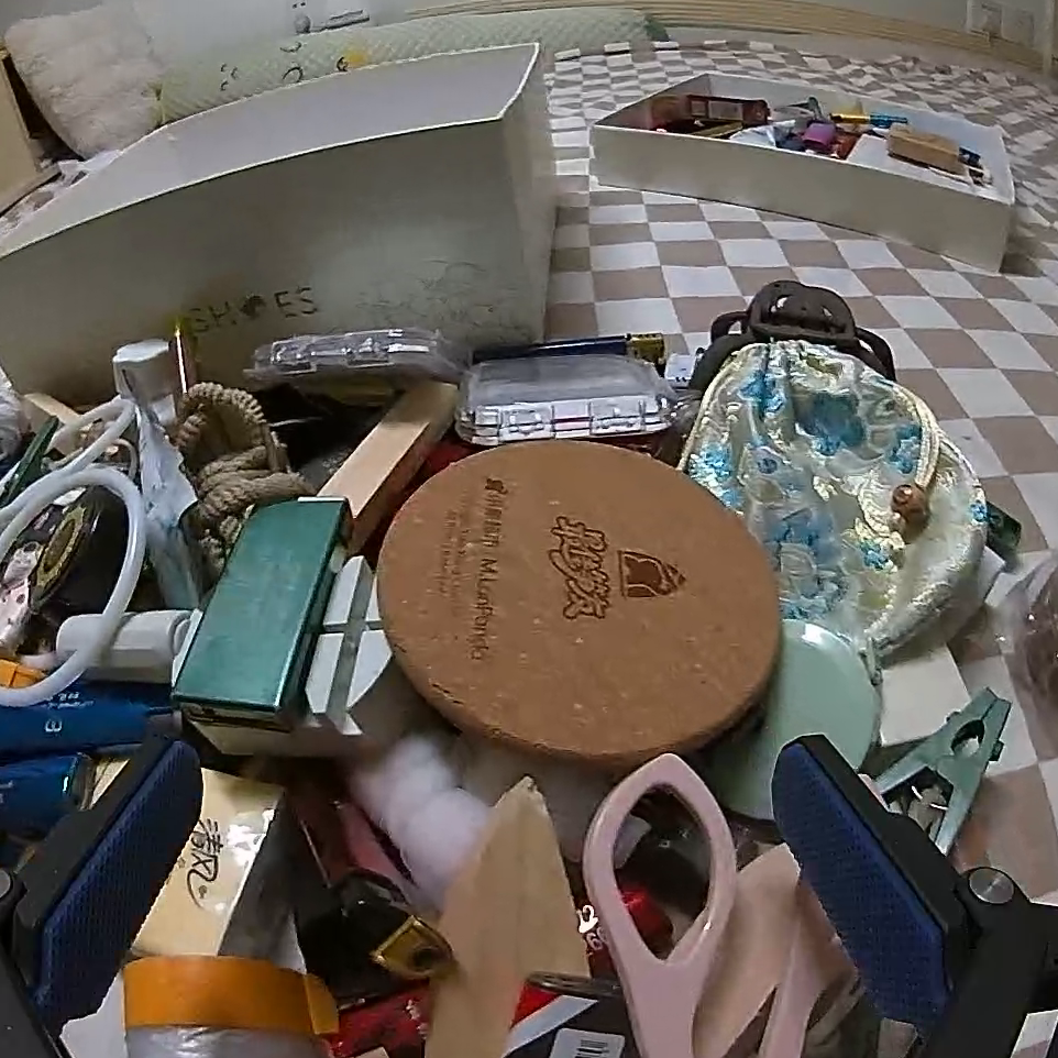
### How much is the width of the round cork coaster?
Approx. 0.094 meters.

